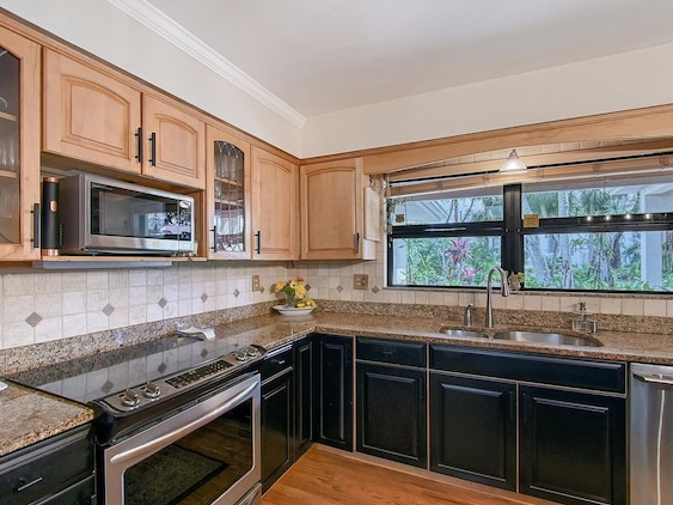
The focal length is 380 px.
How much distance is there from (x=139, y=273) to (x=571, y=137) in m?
2.55

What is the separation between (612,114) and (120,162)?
8.29 ft

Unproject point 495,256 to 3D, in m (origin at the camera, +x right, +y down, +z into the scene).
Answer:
(1.15, 0.03, 2.79)

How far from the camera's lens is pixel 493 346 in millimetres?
2081

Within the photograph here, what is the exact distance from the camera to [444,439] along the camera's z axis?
2.20m

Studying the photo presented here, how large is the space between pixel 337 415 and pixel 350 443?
187 mm

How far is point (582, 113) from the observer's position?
218cm

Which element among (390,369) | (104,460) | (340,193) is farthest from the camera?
(340,193)

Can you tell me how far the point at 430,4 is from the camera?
1673 mm

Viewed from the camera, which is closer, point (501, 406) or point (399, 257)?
point (501, 406)

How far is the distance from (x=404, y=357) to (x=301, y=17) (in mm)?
1884

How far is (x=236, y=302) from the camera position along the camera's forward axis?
269 centimetres

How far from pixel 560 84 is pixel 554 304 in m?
1.34

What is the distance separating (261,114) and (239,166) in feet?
1.42

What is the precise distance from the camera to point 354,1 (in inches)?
64.7

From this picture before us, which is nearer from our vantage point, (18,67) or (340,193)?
(18,67)

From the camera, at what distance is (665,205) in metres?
2.38

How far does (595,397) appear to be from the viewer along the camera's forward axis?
190 cm

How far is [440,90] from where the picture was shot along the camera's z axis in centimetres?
252

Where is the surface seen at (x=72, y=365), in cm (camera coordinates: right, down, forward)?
(-113, 48, 156)

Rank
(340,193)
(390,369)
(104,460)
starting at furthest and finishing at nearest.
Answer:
1. (340,193)
2. (390,369)
3. (104,460)

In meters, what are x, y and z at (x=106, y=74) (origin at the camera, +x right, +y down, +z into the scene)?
(-0.95, -0.74, 1.52)

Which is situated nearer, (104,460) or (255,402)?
(104,460)
